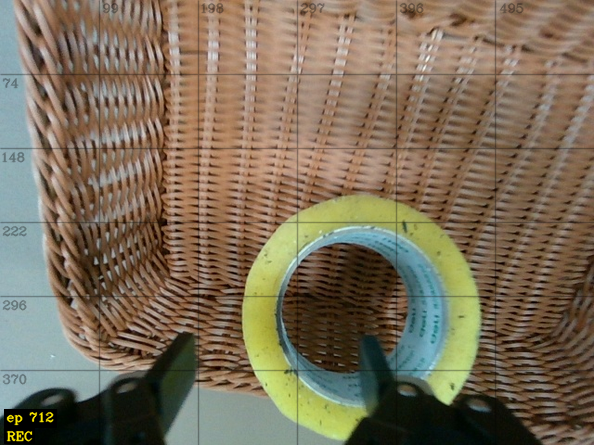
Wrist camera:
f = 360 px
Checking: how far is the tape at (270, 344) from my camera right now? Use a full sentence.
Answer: The distance between the camera and the tape at (270, 344) comes out to 16.2 centimeters.
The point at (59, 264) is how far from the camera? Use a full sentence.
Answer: The distance from the camera to the point at (59, 264) is 17.9 centimeters.
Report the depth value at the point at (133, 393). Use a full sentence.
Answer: The point at (133, 393) lies at roughly 10.9 centimeters from the camera.
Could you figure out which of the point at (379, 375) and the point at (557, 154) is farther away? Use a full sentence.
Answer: As for the point at (379, 375) and the point at (557, 154), the farther away is the point at (557, 154).
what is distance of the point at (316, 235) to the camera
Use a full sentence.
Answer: From where the picture was taken, the point at (316, 235) is about 17.1 centimeters away.
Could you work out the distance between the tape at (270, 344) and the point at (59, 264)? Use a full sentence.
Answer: The straight-line distance between the tape at (270, 344) and the point at (59, 264) is 11.4 centimeters.
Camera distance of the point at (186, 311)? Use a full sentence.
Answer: The picture puts the point at (186, 311) at a depth of 23.2 centimeters.
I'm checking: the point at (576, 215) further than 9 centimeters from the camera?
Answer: yes
